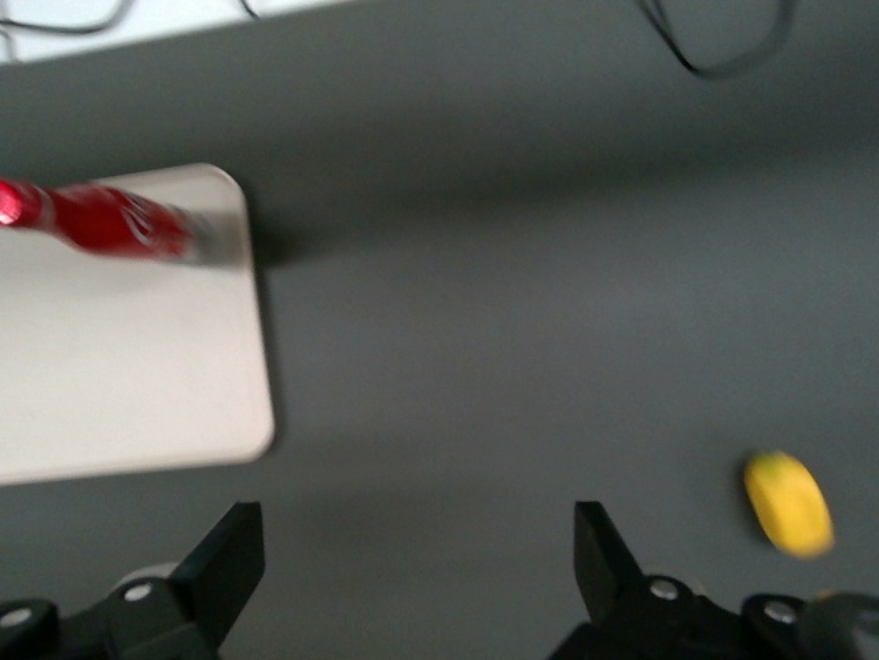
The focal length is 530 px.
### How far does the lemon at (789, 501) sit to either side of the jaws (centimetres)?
In the left-right direction, the lemon at (789, 501) is displaced from the claw by 28.6 centimetres to the right.

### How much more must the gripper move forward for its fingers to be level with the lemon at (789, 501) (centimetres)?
The along-axis distance from the fingertips to the lemon at (789, 501) works out to 25.7 centimetres.

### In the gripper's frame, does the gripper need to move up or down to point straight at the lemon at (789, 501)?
To aim directly at the lemon at (789, 501), the end effector must shift, in its own frame, down.

